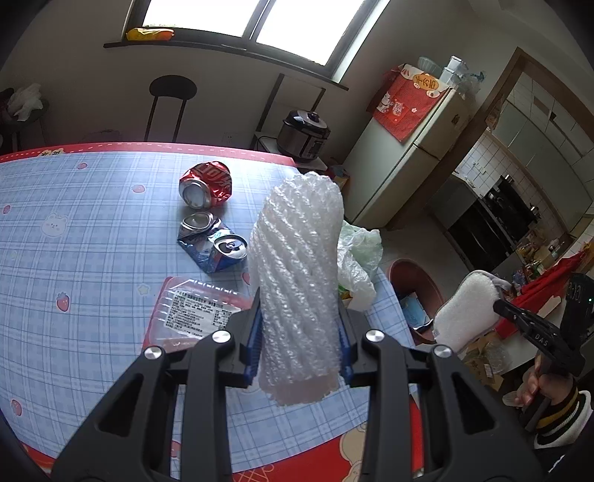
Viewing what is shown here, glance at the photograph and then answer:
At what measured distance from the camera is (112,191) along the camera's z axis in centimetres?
31.7

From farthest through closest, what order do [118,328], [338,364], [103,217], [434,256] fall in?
[434,256], [103,217], [118,328], [338,364]

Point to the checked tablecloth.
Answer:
[92,230]

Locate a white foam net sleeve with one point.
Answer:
(297, 267)

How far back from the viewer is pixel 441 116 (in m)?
1.105

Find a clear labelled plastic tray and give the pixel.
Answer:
(196,315)

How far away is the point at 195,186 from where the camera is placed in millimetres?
344

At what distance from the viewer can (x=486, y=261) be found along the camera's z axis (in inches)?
91.15

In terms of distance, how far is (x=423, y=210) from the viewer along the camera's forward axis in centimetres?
289.1

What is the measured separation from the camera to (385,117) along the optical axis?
4.658 ft

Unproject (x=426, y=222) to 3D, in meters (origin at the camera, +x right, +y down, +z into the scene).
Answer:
(1.789, -0.220, 2.796)

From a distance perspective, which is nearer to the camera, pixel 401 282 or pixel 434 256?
pixel 401 282

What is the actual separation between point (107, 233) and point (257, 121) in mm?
1318

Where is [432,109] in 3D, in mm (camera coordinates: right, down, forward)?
(881, -837, 1120)

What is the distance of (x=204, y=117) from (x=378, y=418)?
146.7 cm

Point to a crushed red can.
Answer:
(206, 183)

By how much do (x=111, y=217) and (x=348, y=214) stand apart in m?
1.734

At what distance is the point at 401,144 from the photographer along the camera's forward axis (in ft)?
4.490

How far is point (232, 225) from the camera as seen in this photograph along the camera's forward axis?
394 millimetres

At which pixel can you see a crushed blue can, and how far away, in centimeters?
(211, 241), 34.1 centimeters

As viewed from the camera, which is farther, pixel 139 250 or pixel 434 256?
pixel 434 256

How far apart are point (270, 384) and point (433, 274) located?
2401 millimetres
